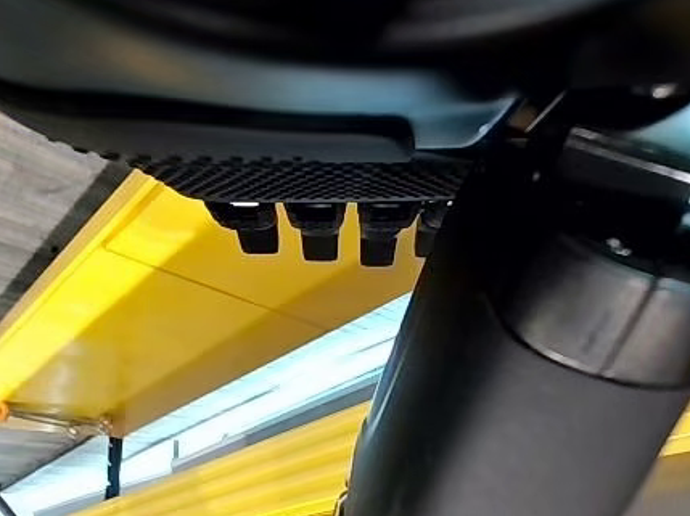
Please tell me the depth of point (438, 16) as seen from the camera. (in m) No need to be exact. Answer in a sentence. The depth of point (438, 16) is 0.05 m.
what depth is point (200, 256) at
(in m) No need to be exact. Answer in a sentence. In camera coordinates, point (200, 256) has a depth of 0.65 m.
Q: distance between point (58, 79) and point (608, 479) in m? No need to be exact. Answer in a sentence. As the crow flies, point (58, 79) to point (608, 479) is 0.08 m.
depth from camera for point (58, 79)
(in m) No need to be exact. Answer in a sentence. Point (58, 79) lies at roughly 0.05 m from the camera.
